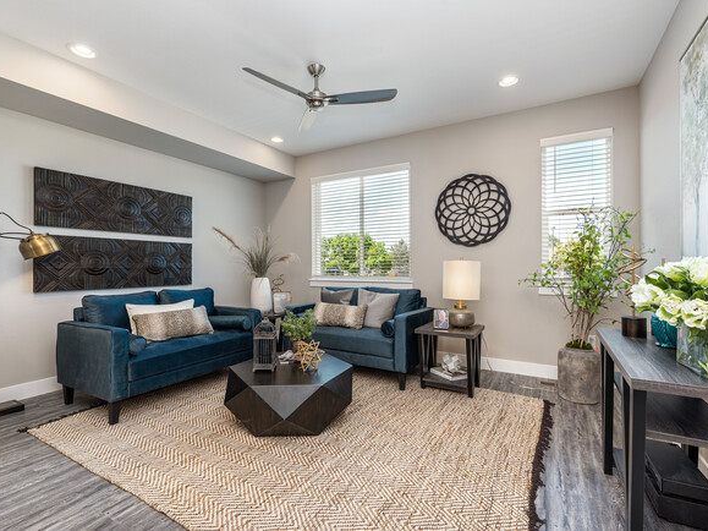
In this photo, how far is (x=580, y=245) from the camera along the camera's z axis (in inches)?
121

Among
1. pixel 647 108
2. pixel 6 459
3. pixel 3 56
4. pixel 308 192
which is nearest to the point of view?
pixel 6 459

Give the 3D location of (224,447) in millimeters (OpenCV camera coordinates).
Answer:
(-817, 1143, 2268)

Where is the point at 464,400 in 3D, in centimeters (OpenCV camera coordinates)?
(93, 114, 307)

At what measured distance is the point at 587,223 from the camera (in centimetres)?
338

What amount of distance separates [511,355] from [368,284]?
6.14 feet

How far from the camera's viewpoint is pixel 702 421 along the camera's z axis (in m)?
1.45

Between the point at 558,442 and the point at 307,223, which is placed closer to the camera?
the point at 558,442

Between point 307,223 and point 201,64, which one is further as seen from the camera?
point 307,223

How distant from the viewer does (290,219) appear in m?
5.40

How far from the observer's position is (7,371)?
3.00m

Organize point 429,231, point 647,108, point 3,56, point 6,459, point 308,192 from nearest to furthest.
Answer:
point 6,459 < point 3,56 < point 647,108 < point 429,231 < point 308,192

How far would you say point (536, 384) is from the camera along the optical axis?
11.4 feet

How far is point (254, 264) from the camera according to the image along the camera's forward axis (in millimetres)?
4990

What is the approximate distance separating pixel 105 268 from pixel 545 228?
4.45 meters

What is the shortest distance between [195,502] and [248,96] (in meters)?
3.23

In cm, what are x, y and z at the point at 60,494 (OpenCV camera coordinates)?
(-148, 116, 181)

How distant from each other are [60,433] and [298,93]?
2901 mm

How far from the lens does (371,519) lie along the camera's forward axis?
1.62m

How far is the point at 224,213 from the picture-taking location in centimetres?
494

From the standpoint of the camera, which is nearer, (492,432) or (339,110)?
(492,432)

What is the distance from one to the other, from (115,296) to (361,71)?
2.92 meters

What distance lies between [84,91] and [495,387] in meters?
4.40
